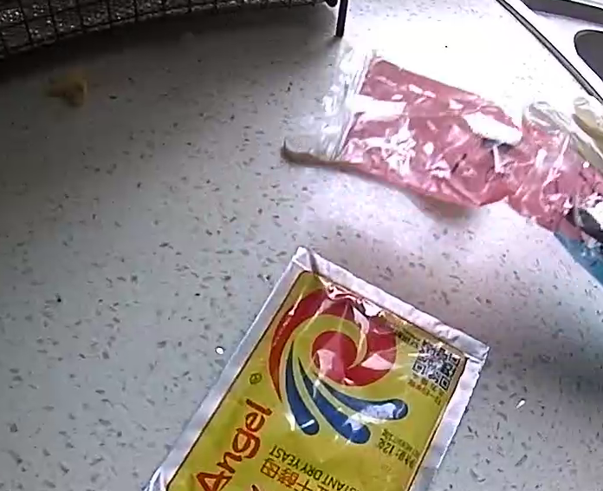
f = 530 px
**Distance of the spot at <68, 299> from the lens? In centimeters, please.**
About 16.2 cm

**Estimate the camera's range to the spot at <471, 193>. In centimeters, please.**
About 16.3 cm

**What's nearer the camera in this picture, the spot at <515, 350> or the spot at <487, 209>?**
The spot at <515, 350>

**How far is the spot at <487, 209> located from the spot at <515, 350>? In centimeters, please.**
About 6.2 cm

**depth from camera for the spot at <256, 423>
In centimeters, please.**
About 14.4 cm

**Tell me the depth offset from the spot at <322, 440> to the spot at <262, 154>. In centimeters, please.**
About 6.7 cm

